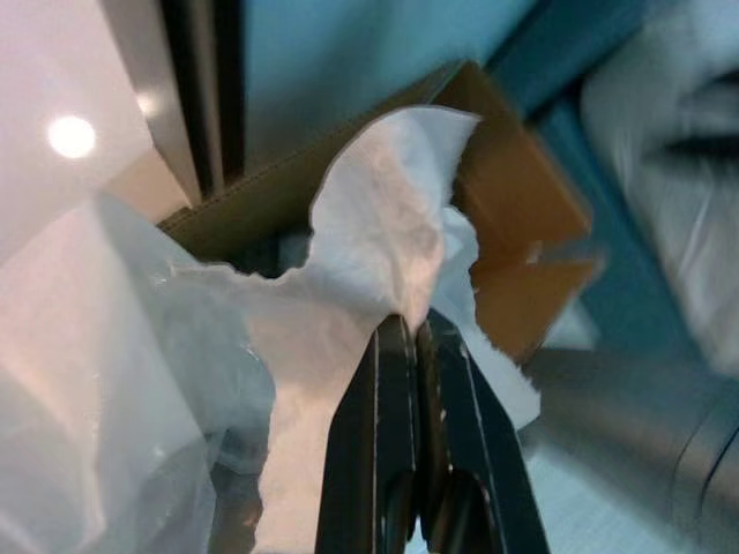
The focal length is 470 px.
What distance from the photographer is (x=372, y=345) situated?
0.287 ft

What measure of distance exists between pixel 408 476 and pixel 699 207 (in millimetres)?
655

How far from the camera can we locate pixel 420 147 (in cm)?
10.1

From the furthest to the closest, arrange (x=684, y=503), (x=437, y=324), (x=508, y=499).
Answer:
1. (x=684, y=503)
2. (x=437, y=324)
3. (x=508, y=499)

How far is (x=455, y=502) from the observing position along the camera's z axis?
0.214 ft

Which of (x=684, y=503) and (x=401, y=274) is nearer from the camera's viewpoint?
(x=401, y=274)

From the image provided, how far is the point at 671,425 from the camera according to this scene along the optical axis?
234 millimetres

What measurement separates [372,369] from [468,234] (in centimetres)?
4.2

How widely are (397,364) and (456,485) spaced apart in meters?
0.024

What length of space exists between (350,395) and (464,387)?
0.061 feet

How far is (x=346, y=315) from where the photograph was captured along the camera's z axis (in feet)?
0.364

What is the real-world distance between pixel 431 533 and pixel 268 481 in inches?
2.53

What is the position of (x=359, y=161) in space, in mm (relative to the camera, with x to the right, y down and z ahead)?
(-3, -25, 104)

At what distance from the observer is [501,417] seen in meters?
0.072

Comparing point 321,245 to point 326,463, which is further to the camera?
point 321,245

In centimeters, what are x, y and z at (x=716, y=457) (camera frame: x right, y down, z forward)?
(15.9, 8.4, 21.8)

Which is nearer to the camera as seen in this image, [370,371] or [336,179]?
[370,371]

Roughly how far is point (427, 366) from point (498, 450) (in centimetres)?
1.9

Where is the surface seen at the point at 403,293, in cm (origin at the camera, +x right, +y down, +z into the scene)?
(0.6, 0.4, 9.9)

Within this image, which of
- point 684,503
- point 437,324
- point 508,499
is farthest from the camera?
point 684,503

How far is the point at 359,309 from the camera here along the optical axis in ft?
0.354

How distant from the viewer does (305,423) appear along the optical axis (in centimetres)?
11.9

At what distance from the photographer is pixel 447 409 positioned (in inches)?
2.81
